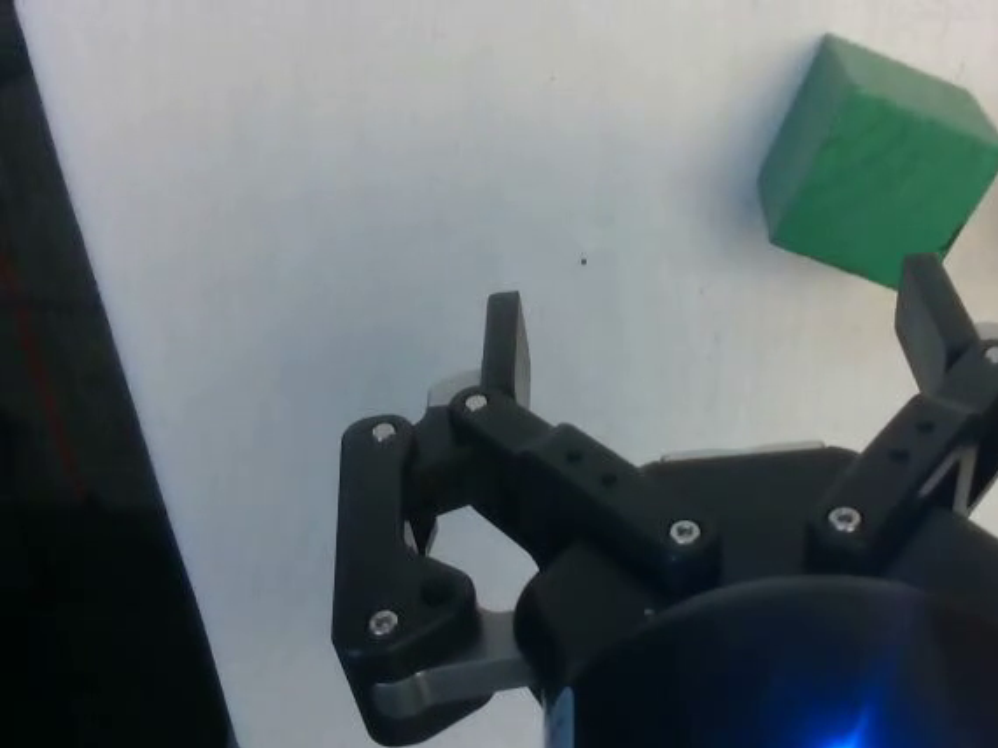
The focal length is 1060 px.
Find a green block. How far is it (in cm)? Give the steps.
Location: (881, 165)
Edges: (833, 266), (926, 73)
Size in the image = sqrt((926 - 833)^2 + (266 - 73)^2) = 214 px
Real size: about 6.6 cm
Depth = focal length * real size / size in the image = 1060 * 6.6 / 214 = 32.7 cm
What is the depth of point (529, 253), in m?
0.378
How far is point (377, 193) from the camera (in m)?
0.369
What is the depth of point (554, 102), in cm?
34.6
